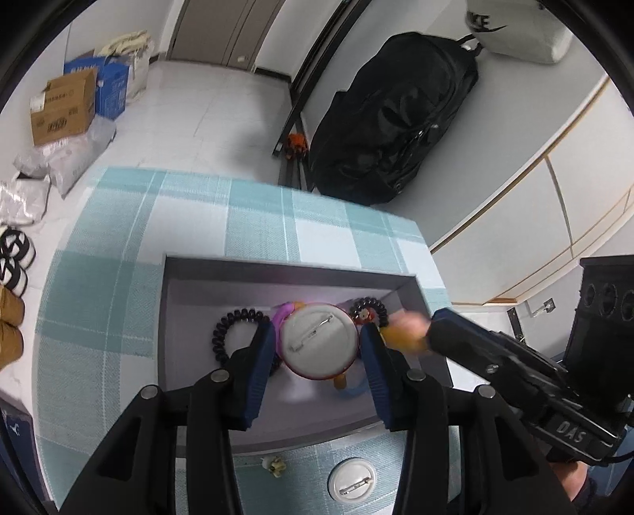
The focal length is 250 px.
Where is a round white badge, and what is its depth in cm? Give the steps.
Location: (317, 341)
Endpoints: (319, 302), (319, 380)
Size in the image = 380 − 302 = 78 px
Real size ≈ 4.0 cm
Depth = focal length × real size ÷ size in the image = 250 × 4.0 ÷ 78 = 12.8 cm
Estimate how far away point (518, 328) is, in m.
1.288
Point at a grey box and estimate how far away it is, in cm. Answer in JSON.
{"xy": [277, 266], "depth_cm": 13.7}
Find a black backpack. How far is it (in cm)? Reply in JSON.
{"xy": [396, 119], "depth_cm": 34.2}
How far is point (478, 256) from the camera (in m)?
0.513
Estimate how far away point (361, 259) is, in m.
0.266
